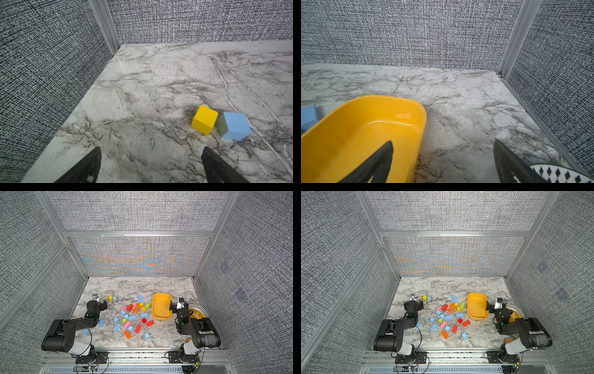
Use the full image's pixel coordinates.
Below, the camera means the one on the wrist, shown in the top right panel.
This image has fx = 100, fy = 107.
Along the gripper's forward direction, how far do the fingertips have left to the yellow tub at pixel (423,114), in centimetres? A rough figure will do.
Around 8 cm.
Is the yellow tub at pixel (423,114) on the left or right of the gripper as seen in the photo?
Left.
